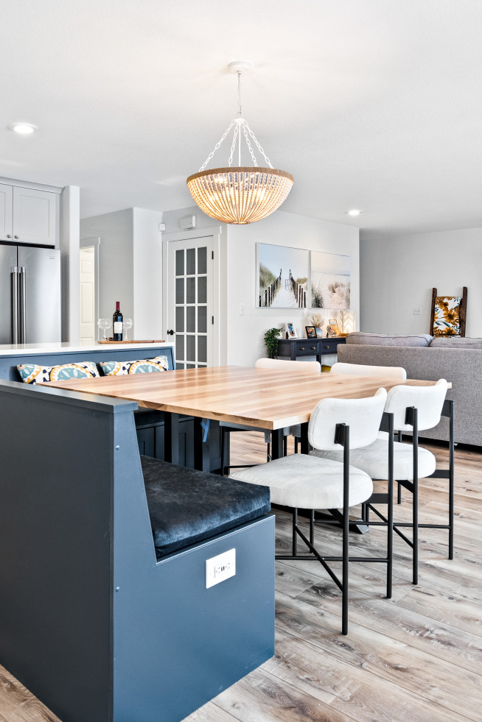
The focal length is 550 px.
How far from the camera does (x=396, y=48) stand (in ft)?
8.55

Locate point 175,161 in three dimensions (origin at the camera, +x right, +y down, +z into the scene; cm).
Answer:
(-52, -160, 440)

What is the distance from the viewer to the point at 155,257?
6529mm

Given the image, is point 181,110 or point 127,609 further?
point 181,110

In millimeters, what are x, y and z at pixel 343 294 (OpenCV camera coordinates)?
(1407, -925, 7551)

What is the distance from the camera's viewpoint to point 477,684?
1.49m

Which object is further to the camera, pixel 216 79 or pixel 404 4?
pixel 216 79

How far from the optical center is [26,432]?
1.41m

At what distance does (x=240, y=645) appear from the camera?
1.49 m

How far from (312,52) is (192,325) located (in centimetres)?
404

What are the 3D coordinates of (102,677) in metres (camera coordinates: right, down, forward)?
(-0.30, 0.69, 1.19)

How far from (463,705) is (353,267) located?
678cm

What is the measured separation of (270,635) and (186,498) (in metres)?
0.49

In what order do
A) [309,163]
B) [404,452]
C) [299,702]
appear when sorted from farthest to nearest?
1. [309,163]
2. [404,452]
3. [299,702]

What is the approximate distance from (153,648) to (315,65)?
271 cm

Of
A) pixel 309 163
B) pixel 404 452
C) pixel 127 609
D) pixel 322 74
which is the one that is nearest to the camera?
pixel 127 609

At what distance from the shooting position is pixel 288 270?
6659 mm

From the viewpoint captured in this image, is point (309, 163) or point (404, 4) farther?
point (309, 163)

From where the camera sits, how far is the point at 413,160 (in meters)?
4.42

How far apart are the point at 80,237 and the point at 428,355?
4708 mm

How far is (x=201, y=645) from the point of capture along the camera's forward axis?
54.1 inches

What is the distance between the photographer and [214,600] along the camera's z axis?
140cm

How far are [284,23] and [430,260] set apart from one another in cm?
634
